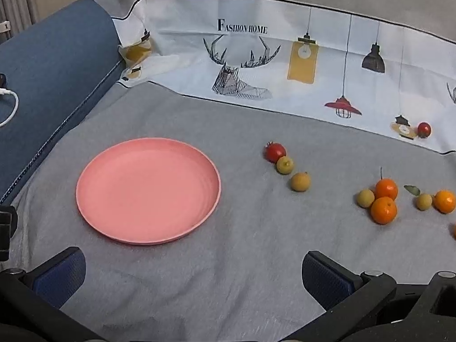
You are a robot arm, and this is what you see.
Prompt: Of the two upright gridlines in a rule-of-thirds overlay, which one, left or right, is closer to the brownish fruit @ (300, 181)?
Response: right

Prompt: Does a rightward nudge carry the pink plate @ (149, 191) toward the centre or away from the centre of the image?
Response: toward the centre

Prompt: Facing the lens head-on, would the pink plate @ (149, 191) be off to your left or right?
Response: right

